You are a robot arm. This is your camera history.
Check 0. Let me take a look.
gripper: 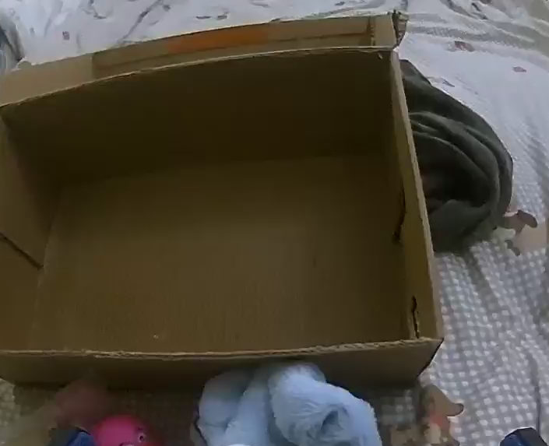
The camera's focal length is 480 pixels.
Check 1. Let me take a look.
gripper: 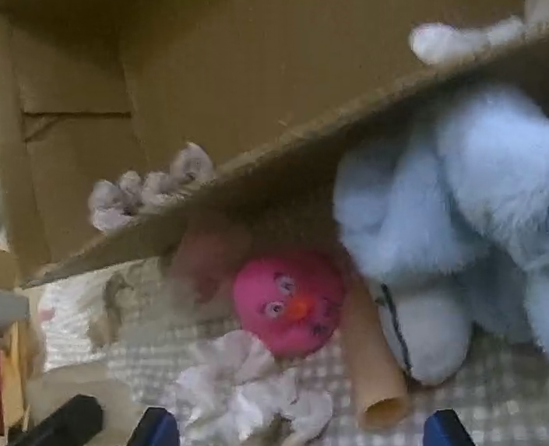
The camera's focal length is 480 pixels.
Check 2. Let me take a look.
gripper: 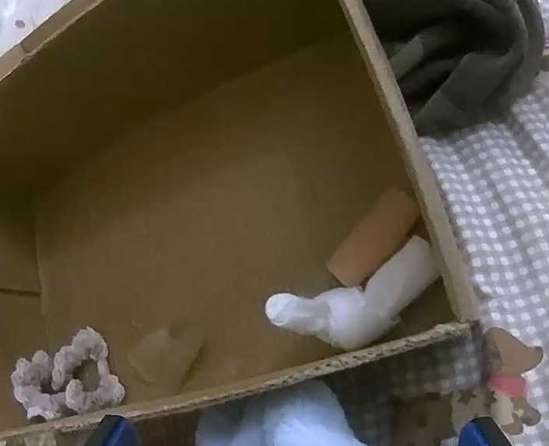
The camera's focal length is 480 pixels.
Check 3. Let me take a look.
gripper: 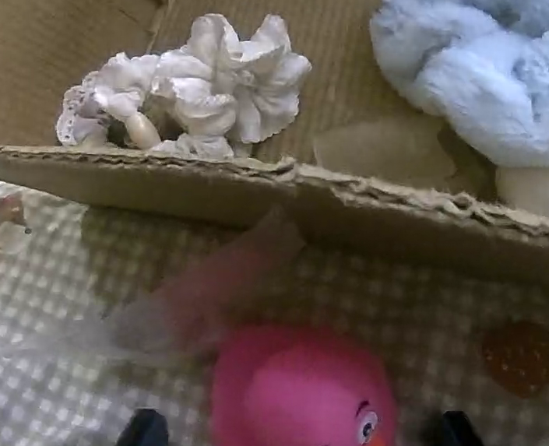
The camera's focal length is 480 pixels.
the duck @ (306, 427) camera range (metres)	0.083
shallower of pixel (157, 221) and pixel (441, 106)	pixel (441, 106)
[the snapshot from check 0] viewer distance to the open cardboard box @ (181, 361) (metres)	0.201
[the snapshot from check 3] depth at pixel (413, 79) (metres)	0.136
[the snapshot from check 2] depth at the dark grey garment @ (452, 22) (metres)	0.231
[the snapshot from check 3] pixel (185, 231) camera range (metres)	0.156
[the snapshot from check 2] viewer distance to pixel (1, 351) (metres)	0.273
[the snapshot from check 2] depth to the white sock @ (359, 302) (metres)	0.201
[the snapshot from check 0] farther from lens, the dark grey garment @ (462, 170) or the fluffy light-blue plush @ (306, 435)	dark grey garment
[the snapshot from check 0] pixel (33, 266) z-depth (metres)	0.344
